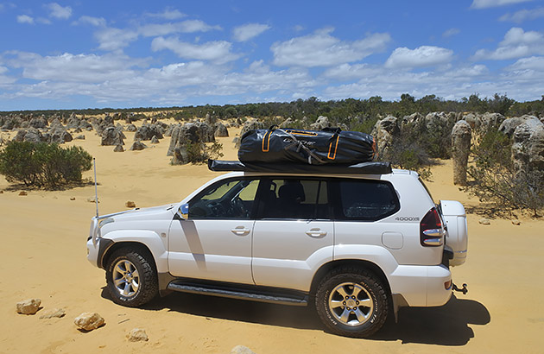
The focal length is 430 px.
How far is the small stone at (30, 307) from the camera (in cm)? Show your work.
Edge pixels: (15, 308), (41, 306)
True span ~ 29.3 cm
Apparent span = sqrt((41 - 15)**2 + (308 - 306)**2) = 26 px
Distance from the camera = focal length * true span / apparent span = 430 * 29.3 / 26 = 484.6 cm
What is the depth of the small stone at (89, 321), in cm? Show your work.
Edge pixels: (75, 327), (103, 318)
True span ~ 31.1 cm
Apparent span = sqrt((103 - 75)**2 + (327 - 318)**2) = 29 px
Distance from the camera = focal length * true span / apparent span = 430 * 31.1 / 29 = 461.1 cm
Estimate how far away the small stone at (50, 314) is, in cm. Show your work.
Edge pixels: (39, 316), (66, 314)
True span ~ 30.8 cm
Apparent span = sqrt((66 - 39)**2 + (316 - 314)**2) = 27 px
Distance from the camera = focal length * true span / apparent span = 430 * 30.8 / 27 = 490.5 cm
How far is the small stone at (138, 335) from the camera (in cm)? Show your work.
Edge pixels: (126, 336), (147, 335)
True span ~ 21.7 cm
Apparent span = sqrt((147 - 126)**2 + (336 - 335)**2) = 21 px
Distance from the camera = focal length * true span / apparent span = 430 * 21.7 / 21 = 444.3 cm
